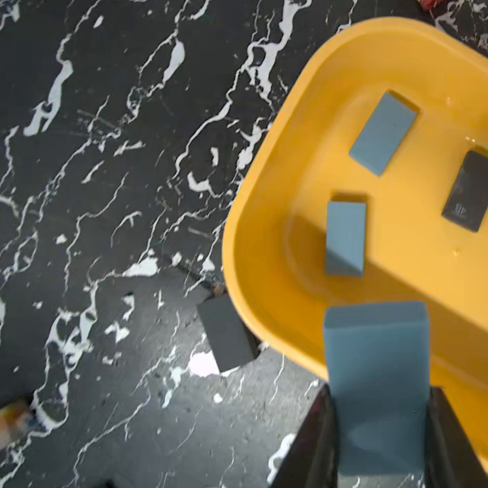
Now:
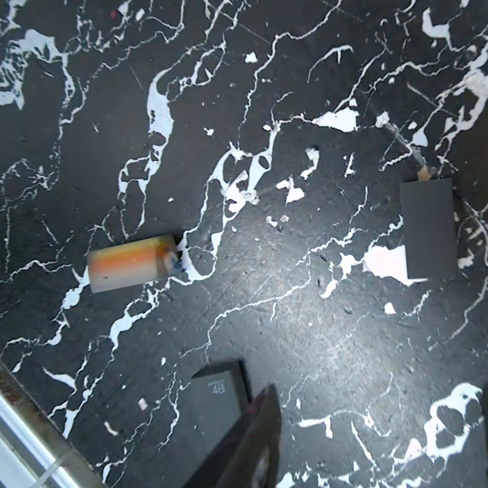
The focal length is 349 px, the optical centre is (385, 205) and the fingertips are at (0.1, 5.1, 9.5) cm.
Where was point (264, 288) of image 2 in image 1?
[114, 416]
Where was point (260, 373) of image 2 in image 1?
[127, 486]
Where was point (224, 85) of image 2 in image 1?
[43, 265]
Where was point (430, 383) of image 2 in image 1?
[263, 444]
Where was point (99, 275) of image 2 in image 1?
out of view
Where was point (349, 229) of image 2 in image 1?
[172, 347]
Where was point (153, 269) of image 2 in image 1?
[6, 434]
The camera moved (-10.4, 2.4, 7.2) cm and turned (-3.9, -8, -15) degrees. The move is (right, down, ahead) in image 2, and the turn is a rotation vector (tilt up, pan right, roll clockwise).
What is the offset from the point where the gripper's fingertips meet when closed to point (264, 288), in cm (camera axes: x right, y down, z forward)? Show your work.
Match in image 1: (114, 416)
Lens distortion: small
With the camera's turn undone = (114, 416) rotated by (3.9, 8, 15) degrees = (156, 306)
Parallax in x = 156 − 264 = -108 px
Pixels from centre = 156 − 385 = -229 px
Depth = (focal length × move right − pixels from centre × move ahead) / parallax = (349 × (-10.4) − (-229) × 7.2) / (-108) = (-3629.6 − (-1648.8)) / (-108) = -1980.8 / (-108) = 18.3 cm
Right of the camera ≈ -6.3 cm
Down from the camera ≈ 4.0 cm
From the fingertips = (right, down, depth) − fingertips = (-6.3, 4.0, 18.3) − (0.1, 5.1, 9.5) = (-6.4, -1.1, 8.8) cm
Between the fingers? no
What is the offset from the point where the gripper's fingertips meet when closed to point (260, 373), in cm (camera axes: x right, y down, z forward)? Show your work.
Match in image 1: (127, 486)
Lens distortion: small
With the camera's turn undone = (127, 486) rotated by (3.9, 8, 15) degrees = (153, 367)
Parallax in x = 153 − 260 = -107 px
Pixels from centre = 153 − 385 = -232 px
Depth = (focal length × move right − pixels from centre × move ahead) / parallax = (349 × (-10.4) − (-232) × 7.2) / (-107) = (-3629.6 − (-1670.4)) / (-107) = -1959.2 / (-107) = 18.3 cm
Right of the camera ≈ -6.5 cm
Down from the camera ≈ 8.2 cm
From the fingertips = (right, down, depth) − fingertips = (-6.5, 8.2, 18.3) − (0.1, 5.1, 9.5) = (-6.6, 3.1, 8.8) cm
Between the fingers? no
